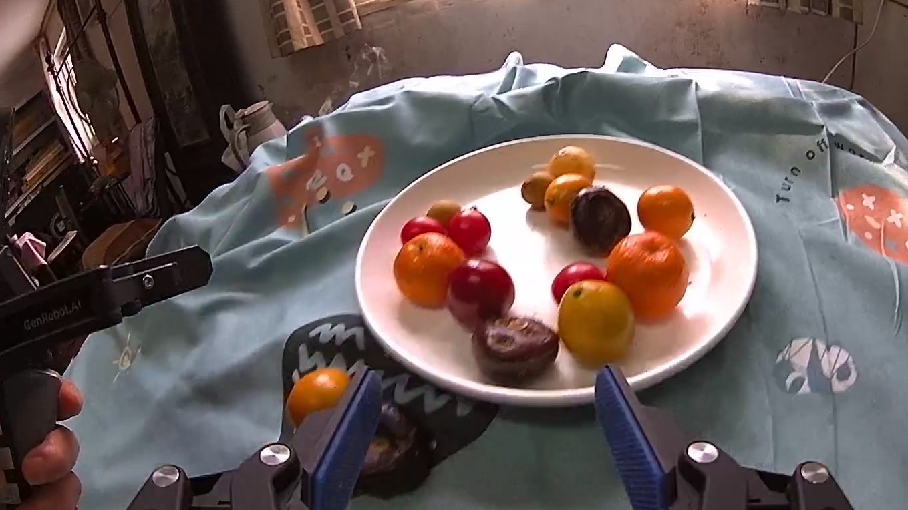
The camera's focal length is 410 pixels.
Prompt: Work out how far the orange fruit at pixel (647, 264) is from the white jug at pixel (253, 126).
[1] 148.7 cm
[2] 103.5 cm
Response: 2

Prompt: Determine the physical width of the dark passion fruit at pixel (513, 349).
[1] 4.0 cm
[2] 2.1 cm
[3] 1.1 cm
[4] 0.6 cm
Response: 1

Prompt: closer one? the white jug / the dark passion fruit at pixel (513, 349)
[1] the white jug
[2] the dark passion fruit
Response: 2

